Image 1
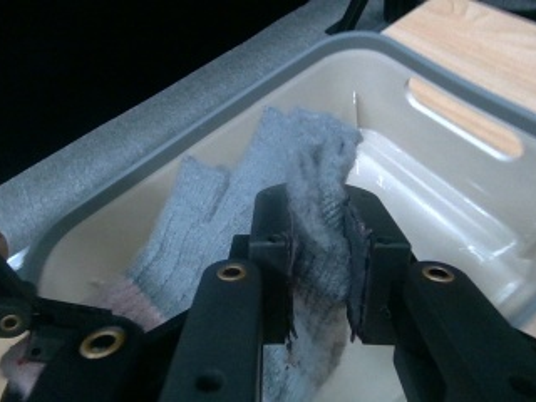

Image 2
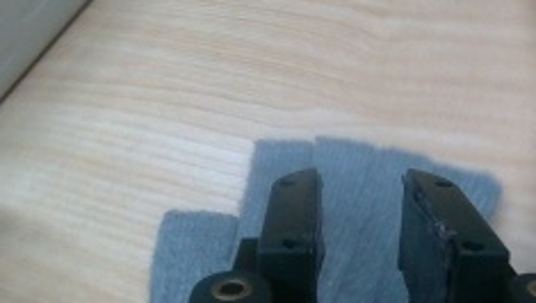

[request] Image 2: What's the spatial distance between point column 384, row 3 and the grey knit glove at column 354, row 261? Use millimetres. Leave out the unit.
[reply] 145
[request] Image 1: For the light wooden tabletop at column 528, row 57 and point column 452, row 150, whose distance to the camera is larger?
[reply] light wooden tabletop at column 528, row 57
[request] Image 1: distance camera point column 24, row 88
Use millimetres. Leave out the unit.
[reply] 983
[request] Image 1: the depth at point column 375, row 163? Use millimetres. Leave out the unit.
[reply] 287
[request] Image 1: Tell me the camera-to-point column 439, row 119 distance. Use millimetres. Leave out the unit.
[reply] 231
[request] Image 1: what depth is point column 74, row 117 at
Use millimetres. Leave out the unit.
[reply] 1117
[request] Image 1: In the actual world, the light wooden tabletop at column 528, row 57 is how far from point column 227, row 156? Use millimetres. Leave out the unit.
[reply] 280
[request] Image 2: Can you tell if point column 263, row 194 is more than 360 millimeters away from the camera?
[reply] no
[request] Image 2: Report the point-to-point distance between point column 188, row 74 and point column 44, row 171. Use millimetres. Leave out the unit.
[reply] 81
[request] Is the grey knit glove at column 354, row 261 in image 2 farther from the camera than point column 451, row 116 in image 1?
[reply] no
